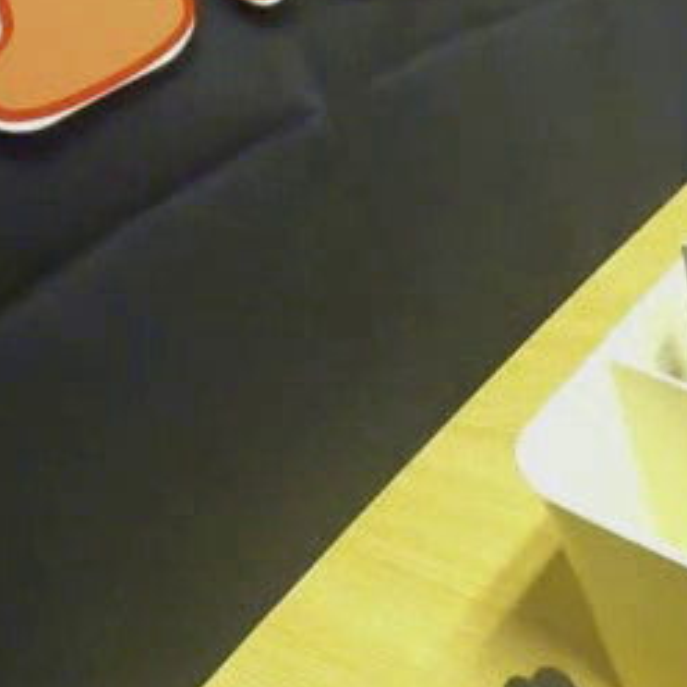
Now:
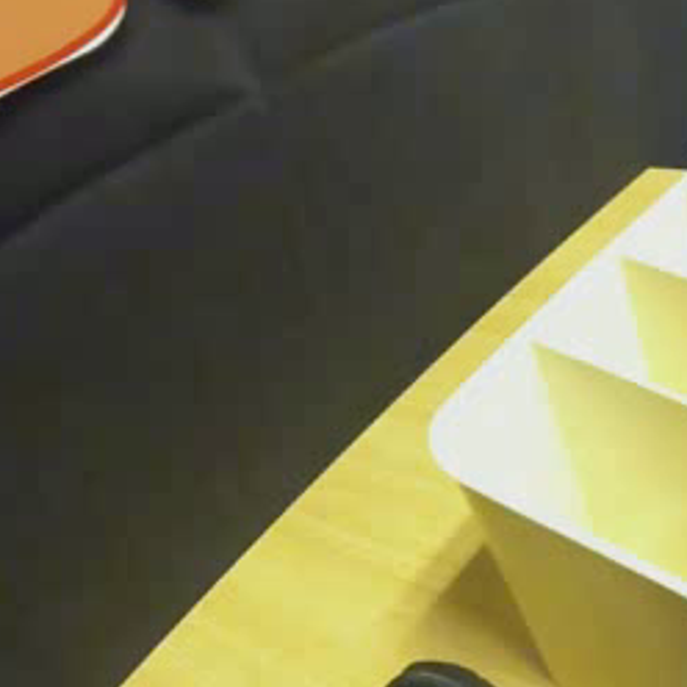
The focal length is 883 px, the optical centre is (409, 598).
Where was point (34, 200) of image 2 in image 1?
[105, 217]
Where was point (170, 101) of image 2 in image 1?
[239, 117]
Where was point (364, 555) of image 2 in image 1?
[429, 574]
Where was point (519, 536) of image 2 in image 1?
[601, 550]
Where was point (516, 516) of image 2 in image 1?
[600, 530]
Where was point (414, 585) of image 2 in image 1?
[480, 604]
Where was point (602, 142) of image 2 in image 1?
[648, 160]
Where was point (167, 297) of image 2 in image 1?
[235, 316]
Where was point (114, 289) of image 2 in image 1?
[184, 307]
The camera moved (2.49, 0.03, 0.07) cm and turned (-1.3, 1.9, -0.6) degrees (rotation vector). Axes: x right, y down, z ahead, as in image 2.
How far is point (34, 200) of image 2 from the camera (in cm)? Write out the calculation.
Same point in image 1: (105, 217)
Lens distortion: too large to triangulate
Depth by eye ≈ 35.0 cm
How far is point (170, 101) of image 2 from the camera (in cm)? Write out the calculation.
Same point in image 1: (239, 117)
Lens distortion: too large to triangulate
Depth by eye ≈ 37.2 cm
